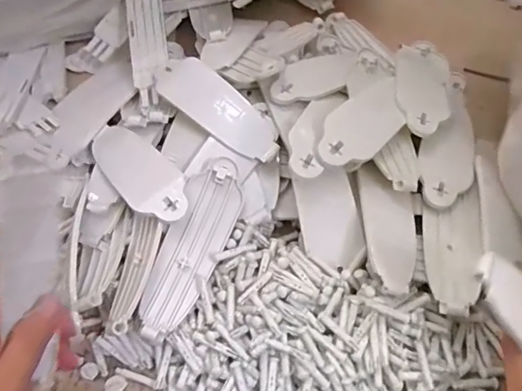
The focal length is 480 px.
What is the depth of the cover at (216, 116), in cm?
45.5
